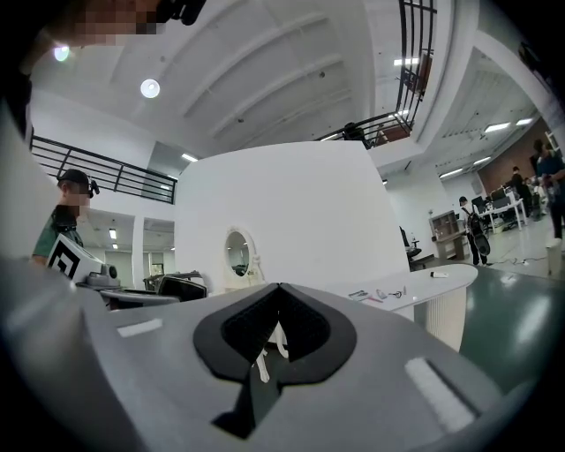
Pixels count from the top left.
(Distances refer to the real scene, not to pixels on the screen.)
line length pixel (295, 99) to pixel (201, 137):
4.00 m
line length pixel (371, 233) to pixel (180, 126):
6.38 m
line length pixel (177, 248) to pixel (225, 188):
2.04 m
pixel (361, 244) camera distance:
1.04 m
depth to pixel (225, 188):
1.95 m
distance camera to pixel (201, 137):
4.51 m
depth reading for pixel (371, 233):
1.02 m
